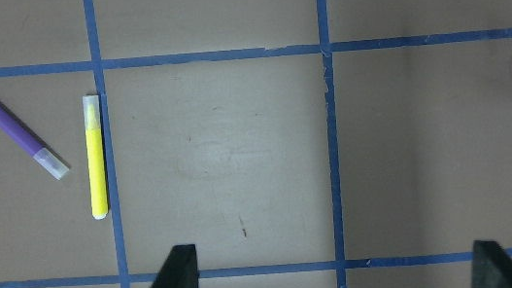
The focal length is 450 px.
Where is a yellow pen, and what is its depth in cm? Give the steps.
Location: (95, 158)
Edge pixels: (90, 94), (101, 219)
Size in pixels = √((101 − 90)² + (219 − 94)²) = 125 px
Physical size ≈ 13.5 cm
Depth = focal length × physical size ÷ size in pixels = 450 × 13.5 ÷ 125 = 48.6 cm
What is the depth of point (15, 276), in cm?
50.4
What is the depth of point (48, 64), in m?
0.474
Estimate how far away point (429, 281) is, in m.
0.500
